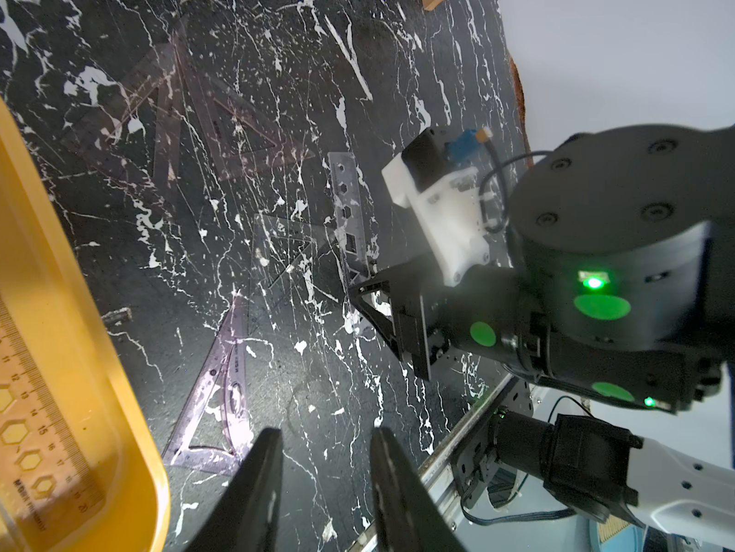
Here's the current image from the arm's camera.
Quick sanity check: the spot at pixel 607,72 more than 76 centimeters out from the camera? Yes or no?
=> No.
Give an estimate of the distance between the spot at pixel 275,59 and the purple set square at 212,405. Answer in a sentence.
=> It comes to 25.8 centimeters.
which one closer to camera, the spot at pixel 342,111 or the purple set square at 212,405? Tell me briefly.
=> Closer: the purple set square at 212,405
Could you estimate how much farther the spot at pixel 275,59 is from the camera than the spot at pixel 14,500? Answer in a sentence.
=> The spot at pixel 275,59 is 10.8 centimeters farther back.
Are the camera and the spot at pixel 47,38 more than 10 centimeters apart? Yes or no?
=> Yes.
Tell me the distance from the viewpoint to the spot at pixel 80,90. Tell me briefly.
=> 15.8 centimeters.
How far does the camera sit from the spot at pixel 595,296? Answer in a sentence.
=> That's 13.2 centimeters.
